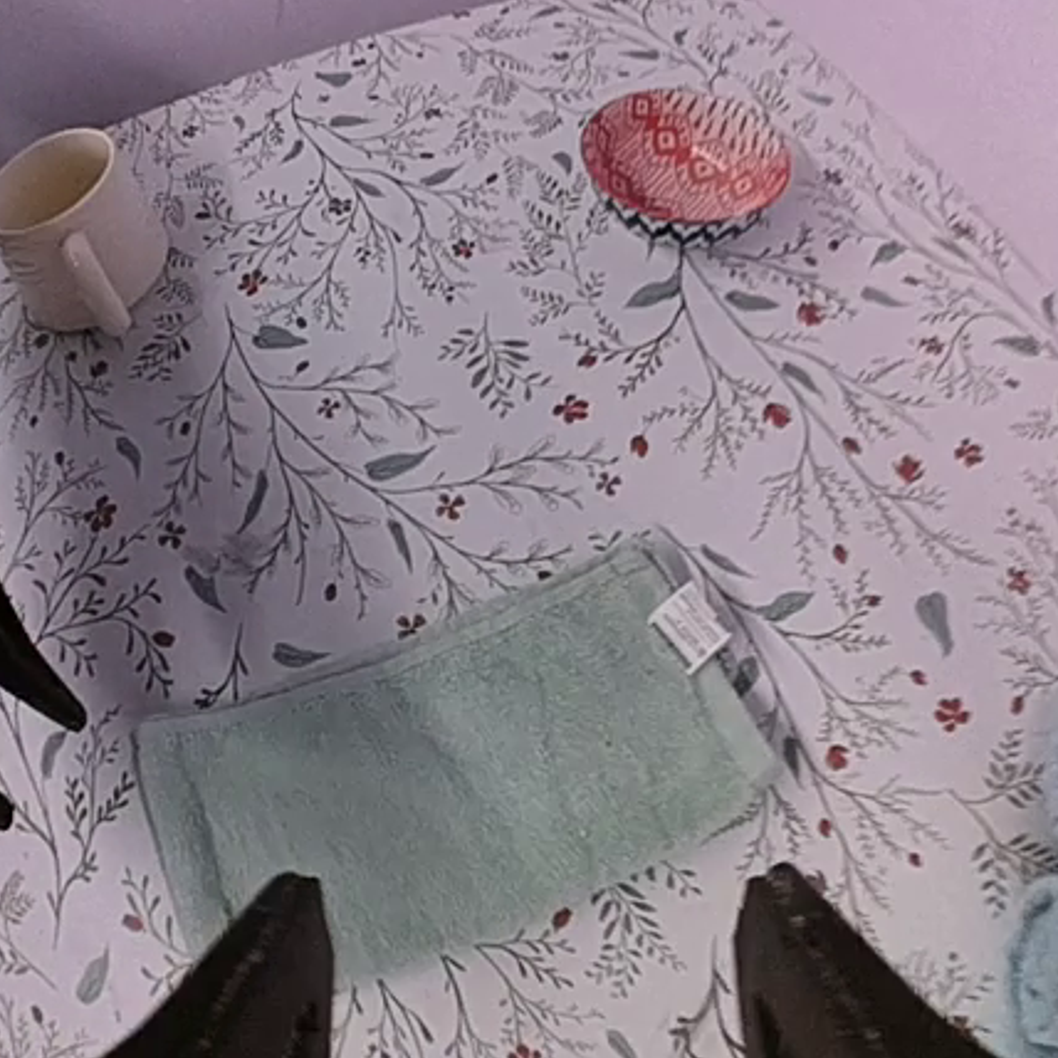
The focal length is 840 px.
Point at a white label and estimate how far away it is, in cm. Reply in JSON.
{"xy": [685, 619], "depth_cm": 36.3}
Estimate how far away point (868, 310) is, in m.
0.448
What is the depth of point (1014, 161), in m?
0.445
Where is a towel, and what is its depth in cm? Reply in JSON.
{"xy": [483, 770], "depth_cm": 33.6}
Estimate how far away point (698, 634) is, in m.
0.360
